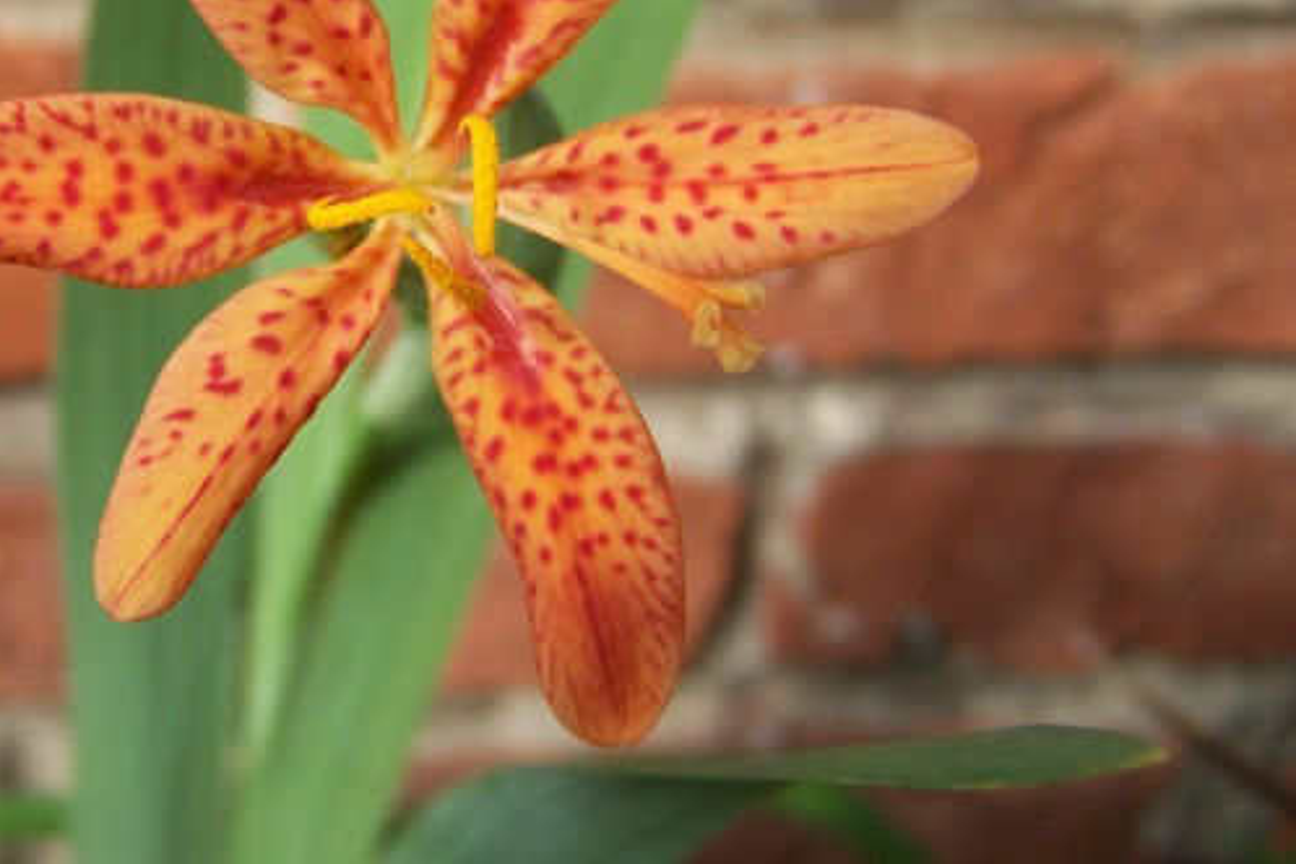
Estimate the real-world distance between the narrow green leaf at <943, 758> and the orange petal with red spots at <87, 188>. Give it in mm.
46 millimeters
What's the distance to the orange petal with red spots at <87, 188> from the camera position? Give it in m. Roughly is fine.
0.11 meters
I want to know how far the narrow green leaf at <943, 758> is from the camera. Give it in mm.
110 millimeters
